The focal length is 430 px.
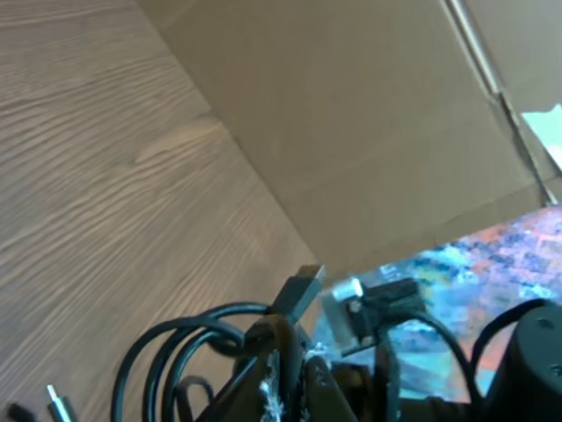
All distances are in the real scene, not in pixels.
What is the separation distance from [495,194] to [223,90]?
51.2 cm

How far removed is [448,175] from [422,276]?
0.24 metres

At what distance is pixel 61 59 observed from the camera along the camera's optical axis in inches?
22.69

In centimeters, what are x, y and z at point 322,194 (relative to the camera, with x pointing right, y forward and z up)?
(8.0, 82.6, 3.1)

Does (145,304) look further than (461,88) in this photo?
No

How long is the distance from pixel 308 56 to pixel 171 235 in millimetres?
366

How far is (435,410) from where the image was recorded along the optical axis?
230mm

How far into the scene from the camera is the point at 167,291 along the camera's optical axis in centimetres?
56.1

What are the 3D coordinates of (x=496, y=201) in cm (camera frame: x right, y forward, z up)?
(37.1, 72.4, 1.7)

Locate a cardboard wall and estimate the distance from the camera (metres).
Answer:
(378, 101), 0.712 metres

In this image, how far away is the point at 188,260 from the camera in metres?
0.61

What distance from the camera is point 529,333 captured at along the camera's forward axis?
0.624ft

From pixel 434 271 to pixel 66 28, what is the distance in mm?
748

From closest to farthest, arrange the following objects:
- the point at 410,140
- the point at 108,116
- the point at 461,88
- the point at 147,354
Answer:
1. the point at 147,354
2. the point at 108,116
3. the point at 461,88
4. the point at 410,140

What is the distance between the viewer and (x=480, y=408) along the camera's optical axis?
0.730 ft

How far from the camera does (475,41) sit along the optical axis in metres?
0.63

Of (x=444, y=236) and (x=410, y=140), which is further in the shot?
(x=444, y=236)

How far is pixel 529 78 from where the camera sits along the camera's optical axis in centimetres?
62.5
